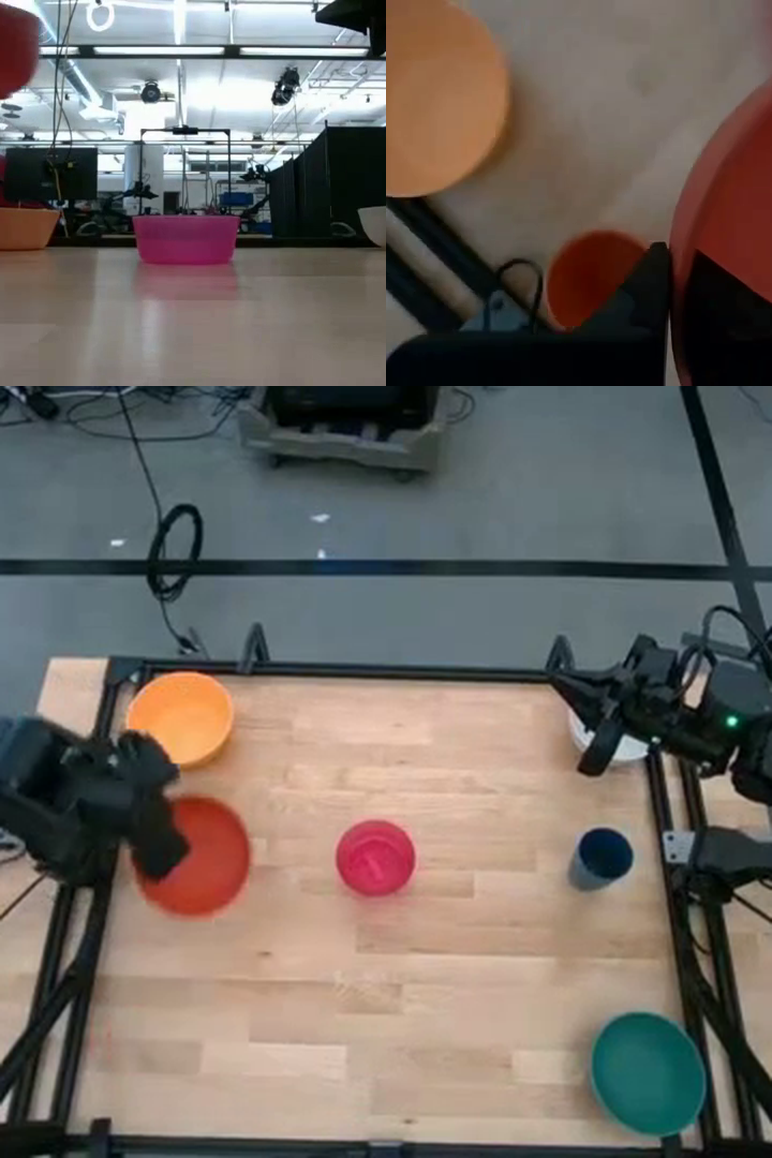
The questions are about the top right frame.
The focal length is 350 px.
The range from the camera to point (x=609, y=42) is 0.342 m.
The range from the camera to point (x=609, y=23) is 0.343 m.
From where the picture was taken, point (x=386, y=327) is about 0.352 m away.
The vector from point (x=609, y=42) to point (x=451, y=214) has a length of 0.229 m.
